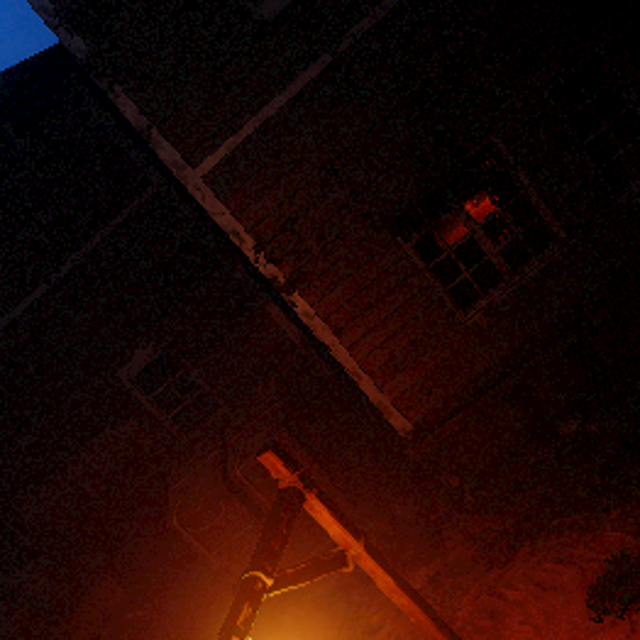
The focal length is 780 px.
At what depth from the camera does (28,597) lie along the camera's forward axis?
1082 cm

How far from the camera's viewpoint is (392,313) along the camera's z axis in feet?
29.0

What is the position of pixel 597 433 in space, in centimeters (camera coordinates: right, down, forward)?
(304, 130, 903)

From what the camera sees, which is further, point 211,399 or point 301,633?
point 211,399

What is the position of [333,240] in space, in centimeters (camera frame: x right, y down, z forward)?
(10, -82, 849)

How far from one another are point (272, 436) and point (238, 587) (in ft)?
15.9

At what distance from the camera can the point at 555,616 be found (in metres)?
7.45

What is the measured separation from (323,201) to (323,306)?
115cm

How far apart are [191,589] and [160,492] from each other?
1639mm

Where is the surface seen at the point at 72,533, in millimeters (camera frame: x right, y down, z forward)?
(-4100, 3529, 12281)

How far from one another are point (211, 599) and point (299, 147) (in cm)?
702

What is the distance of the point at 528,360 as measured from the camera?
9.15 meters

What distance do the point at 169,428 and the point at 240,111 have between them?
5.71 metres

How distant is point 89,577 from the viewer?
1184cm

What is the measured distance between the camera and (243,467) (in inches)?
396

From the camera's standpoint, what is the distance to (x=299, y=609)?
9951 mm

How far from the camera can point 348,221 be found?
8436 mm

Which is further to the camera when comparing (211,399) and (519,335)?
(211,399)

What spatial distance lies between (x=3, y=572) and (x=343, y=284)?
812 cm

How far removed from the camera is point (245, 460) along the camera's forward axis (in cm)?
1010
